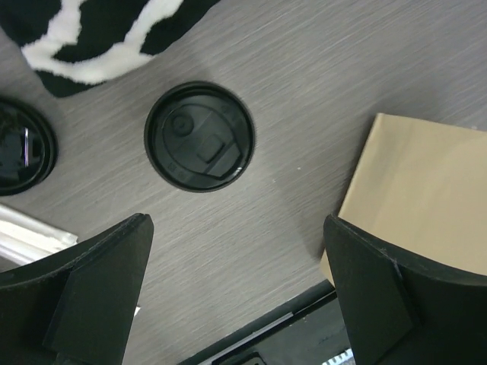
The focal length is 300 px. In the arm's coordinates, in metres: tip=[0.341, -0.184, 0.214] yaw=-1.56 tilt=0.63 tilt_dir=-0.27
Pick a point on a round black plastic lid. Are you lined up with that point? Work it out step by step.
Round black plastic lid: at (200, 133)
Where the gripper would land if lowered straight down: (216, 177)
Gap right in the picture ≈ -0.011 m
Gap up in the picture ≈ 0.034 m
Picture right, in the arm's axes = (cos(yaw), sin(yaw)) = (cos(-1.56), sin(-1.56)) = (0.011, -1.000)
Picture up, in the arm's axes = (-sin(yaw), cos(yaw)) = (1.000, 0.011)
Move = gap right · picture right + gap up · picture up = -0.011 · (0.011, -1.000) + 0.034 · (1.000, 0.011) = (0.034, 0.011) m
Goal = tip + move = (0.341, -0.184) + (0.034, 0.011) = (0.375, -0.173) m
Distance to move = √(0.034² + 0.011²) = 0.036 m
Lined up (within 0.02 m)? 0.036 ≥ 0.02, so no
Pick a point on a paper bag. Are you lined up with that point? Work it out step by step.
Paper bag: at (416, 194)
Where the gripper would land if lowered straight down: (216, 177)
Gap right in the picture ≈ 0.196 m
Gap up in the picture ≈ -0.029 m
Picture right, in the arm's axes = (cos(yaw), sin(yaw)) = (cos(-1.56), sin(-1.56)) = (0.011, -1.000)
Picture up, in the arm's axes = (-sin(yaw), cos(yaw)) = (1.000, 0.011)
Move = gap right · picture right + gap up · picture up = 0.196 · (0.011, -1.000) + (-0.029) · (1.000, 0.011) = (-0.027, -0.196) m
Goal = tip + move = (0.341, -0.184) + (-0.027, -0.196) = (0.314, -0.380) m
Distance to move = √((-0.027)² + (-0.196)²) = 0.198 m
Lined up (within 0.02 m)? 0.198 ≥ 0.02, so no
